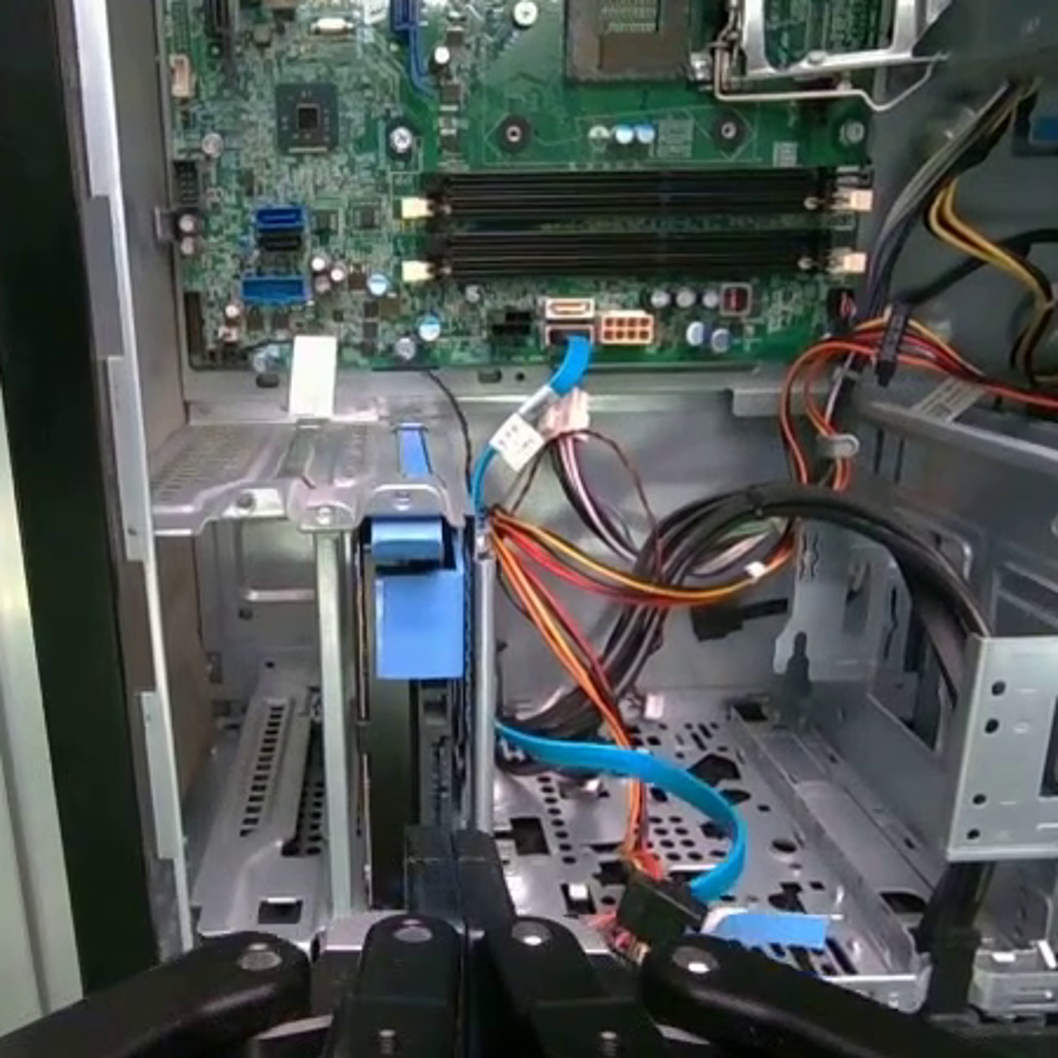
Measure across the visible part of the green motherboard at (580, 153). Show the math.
Physical size ≈ 24.5 cm
Endpoints: (172, 153), (866, 153)
Size in the image = 866 − 172 = 694 px
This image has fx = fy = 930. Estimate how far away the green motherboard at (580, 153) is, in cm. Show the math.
Distance = focal length × physical size / size in the image = 930 × 24.5 / 694 = 32.8 cm
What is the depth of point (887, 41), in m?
0.301
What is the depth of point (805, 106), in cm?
32.2
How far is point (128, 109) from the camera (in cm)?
28.2
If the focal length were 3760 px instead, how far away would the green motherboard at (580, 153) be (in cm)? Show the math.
Distance = focal length × physical size / size in the image = 3760 × 24.5 / 694 = 132.7 cm
